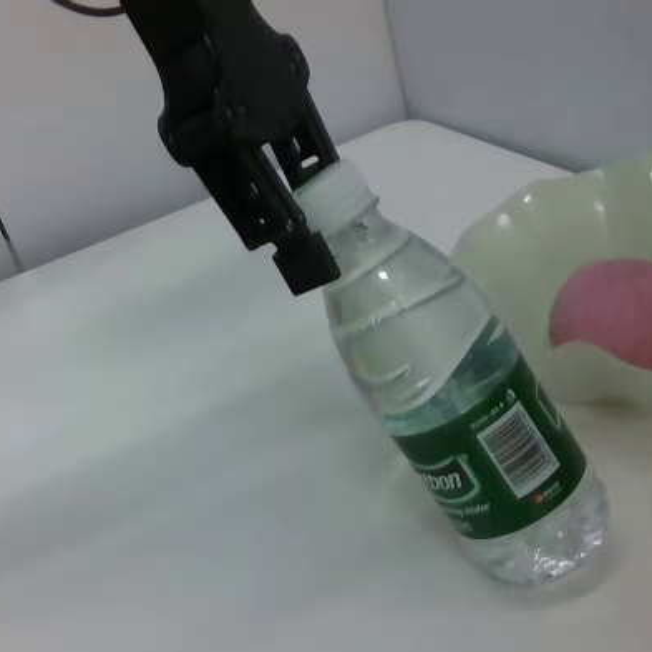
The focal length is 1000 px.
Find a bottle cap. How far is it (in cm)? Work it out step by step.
Position in the image: (335, 198)
Edges: (307, 217), (363, 178)
Size in pixels = √((363 - 307)² + (217 - 178)²) = 68 px
Physical size ≈ 2.5 cm
Distance from the camera = focal length × physical size / size in pixels = 1000 × 2.5 / 68 = 36.8 cm
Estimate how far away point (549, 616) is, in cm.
39.8
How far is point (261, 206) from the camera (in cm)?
35.8
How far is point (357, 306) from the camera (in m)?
0.372
